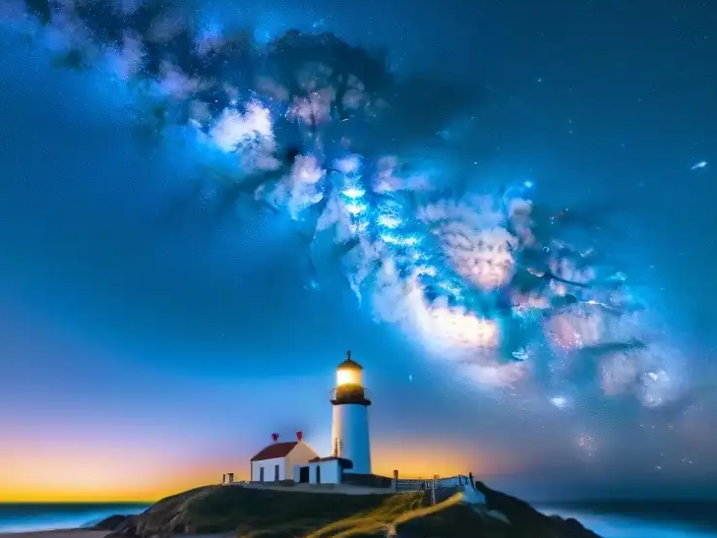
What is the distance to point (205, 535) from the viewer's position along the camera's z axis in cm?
3815

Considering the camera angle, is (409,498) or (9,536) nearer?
(409,498)

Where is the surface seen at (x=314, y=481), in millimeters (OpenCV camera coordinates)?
(-3575, 17310, 48336)

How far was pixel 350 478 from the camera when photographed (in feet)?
155

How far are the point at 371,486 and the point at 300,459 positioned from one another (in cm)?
761

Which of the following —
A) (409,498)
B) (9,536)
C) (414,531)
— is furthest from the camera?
(9,536)

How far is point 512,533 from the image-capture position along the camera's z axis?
2982cm

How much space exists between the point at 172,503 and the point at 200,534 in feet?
28.5

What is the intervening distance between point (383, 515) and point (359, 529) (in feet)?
33.1

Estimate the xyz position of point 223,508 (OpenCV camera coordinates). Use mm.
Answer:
(-9317, 16757, 41512)

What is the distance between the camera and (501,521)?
30888 millimetres

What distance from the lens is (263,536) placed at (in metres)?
26.2

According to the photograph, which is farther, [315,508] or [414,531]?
[315,508]

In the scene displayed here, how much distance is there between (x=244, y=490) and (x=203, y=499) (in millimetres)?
2926

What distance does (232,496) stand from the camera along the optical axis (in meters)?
42.9

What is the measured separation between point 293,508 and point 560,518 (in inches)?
731

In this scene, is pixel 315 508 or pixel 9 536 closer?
pixel 315 508

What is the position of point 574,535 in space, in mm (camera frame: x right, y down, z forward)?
(13612, 17072, 38502)

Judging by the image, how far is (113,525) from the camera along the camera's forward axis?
180 feet

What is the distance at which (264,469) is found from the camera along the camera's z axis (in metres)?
52.9

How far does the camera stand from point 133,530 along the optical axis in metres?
44.0

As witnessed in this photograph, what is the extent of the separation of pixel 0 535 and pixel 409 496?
39700 millimetres

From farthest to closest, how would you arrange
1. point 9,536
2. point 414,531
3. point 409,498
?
point 9,536 → point 409,498 → point 414,531
